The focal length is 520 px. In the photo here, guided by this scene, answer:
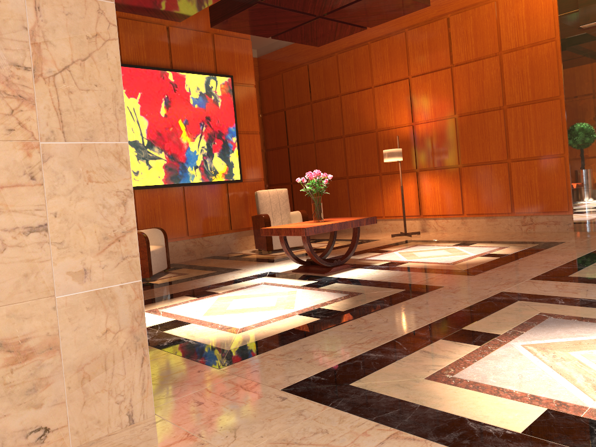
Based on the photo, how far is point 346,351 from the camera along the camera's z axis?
9.45 ft

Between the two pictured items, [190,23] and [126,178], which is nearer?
[126,178]

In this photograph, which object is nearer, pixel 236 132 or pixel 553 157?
pixel 553 157

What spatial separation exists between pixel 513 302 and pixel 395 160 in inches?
188

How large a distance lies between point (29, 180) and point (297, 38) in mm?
6684

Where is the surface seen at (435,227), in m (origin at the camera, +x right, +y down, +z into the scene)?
(2.34, 0.41, 8.75)

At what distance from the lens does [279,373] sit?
8.64 feet

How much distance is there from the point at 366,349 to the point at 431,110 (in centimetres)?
642

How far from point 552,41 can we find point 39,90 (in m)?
7.09

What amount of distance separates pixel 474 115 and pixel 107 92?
6920mm

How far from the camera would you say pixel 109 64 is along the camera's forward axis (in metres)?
2.18

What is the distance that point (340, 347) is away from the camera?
2.97 metres

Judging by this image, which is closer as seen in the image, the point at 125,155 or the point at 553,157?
the point at 125,155

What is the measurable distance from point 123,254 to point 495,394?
167cm

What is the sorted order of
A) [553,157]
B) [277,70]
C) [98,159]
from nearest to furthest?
[98,159] → [553,157] → [277,70]

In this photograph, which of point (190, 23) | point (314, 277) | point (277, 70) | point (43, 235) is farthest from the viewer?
point (277, 70)

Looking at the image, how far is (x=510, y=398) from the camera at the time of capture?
6.89 ft

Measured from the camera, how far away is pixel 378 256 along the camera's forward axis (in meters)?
6.42

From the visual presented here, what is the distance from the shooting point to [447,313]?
3494mm

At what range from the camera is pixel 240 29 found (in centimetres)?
738

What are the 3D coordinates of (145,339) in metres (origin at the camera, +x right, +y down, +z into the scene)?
(-0.66, 0.59, 2.23)

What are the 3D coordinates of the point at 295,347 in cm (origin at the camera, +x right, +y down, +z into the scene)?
(-1, 85, 305)

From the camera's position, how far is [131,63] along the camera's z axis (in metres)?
7.27
